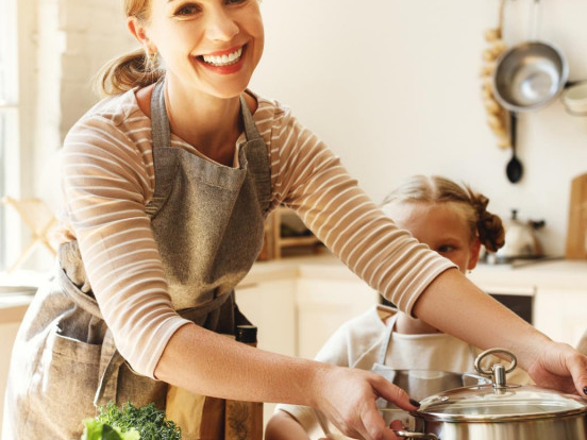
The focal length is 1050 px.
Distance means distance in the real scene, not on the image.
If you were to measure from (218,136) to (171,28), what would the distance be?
198 millimetres

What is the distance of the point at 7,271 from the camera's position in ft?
12.5

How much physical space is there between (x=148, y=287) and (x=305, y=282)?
2798mm

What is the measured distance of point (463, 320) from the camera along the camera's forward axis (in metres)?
1.73

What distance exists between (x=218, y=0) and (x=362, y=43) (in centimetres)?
311

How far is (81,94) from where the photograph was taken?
13.3 ft

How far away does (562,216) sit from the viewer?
14.4ft

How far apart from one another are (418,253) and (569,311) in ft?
6.91

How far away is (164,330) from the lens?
4.81 ft

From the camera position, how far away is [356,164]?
15.8ft

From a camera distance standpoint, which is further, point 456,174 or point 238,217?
point 456,174

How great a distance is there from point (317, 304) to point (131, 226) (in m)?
2.77

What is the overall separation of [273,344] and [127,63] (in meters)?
2.41

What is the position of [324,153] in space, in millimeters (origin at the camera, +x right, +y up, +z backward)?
(55, 117, -1867)

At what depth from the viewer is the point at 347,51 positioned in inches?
189

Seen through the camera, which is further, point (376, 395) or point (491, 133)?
point (491, 133)

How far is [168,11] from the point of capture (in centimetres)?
172

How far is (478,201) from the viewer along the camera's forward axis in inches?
93.9

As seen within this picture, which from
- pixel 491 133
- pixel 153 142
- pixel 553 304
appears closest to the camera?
pixel 153 142

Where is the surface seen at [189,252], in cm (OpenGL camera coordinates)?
(-17, -5, -175)

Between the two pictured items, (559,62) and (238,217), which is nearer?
(238,217)

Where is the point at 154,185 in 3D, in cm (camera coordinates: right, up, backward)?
(-22, 6, -170)

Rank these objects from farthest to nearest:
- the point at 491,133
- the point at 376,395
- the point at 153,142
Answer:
the point at 491,133 → the point at 153,142 → the point at 376,395
